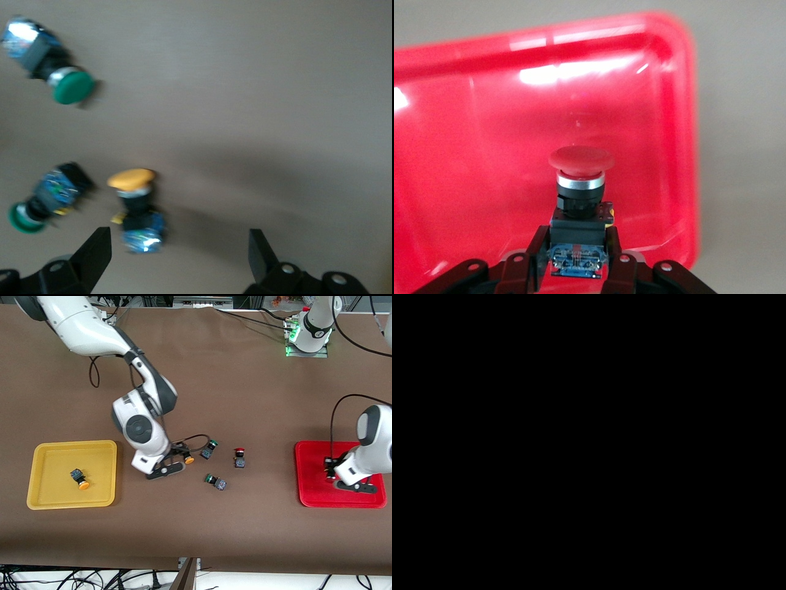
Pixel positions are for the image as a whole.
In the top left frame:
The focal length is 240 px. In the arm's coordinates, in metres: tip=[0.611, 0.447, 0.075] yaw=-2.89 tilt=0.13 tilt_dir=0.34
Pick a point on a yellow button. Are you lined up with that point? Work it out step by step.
Yellow button: pixel (136, 205)
Where the gripper would land: (196, 196)
Offset right in the picture ≈ -0.052 m
Offset up in the picture ≈ 0.000 m
Picture right, in the arm's axes = (cos(yaw), sin(yaw)) = (cos(-2.89), sin(-2.89)) = (-0.969, -0.249)
Picture up, in the arm's axes = (-sin(yaw), cos(yaw)) = (0.249, -0.969)
Move = offset right × picture right + offset up × picture up = -0.052 × (-0.969, -0.249) + 0.000 × (0.249, -0.969) = (0.050, 0.013) m
New position = tip + move = (0.611, 0.447) + (0.050, 0.013) = (0.661, 0.460) m
Distance to move = √(0.050² + 0.013²) = 0.052 m
Lined up (within 0.02 m)? 0.052 ≥ 0.02, so no
